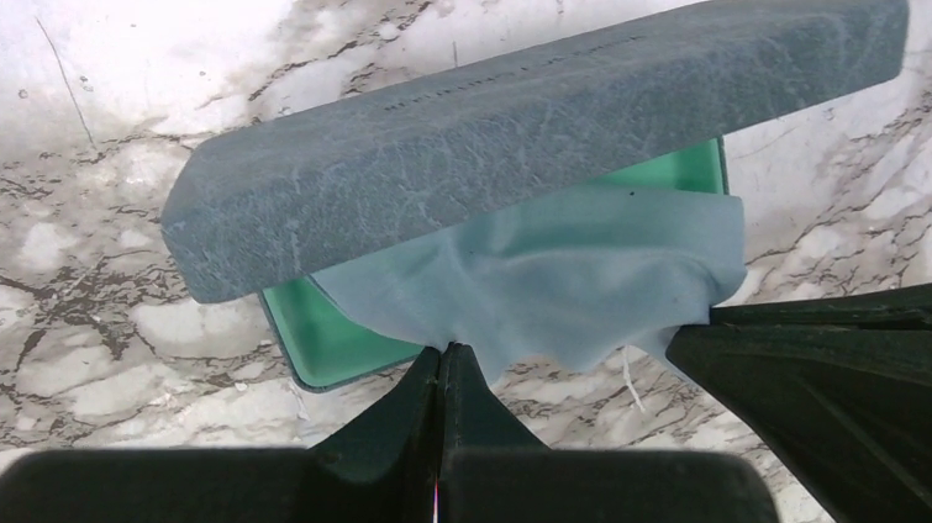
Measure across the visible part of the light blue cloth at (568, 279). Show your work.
Physical size ≈ 10.9 cm
Edges: (339, 309), (743, 257)
Size in the image = sqrt((743 - 339)^2 + (309 - 257)^2) = 407 px
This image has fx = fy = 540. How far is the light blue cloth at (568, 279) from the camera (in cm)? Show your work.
Depth = focal length * physical size / size in the image = 540 * 10.9 / 407 = 14.5 cm
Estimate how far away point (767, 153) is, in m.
0.210
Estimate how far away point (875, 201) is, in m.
0.231
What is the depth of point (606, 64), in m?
0.110
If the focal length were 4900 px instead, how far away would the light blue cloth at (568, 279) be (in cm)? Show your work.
Depth = focal length * physical size / size in the image = 4900 * 10.9 / 407 = 131.2 cm
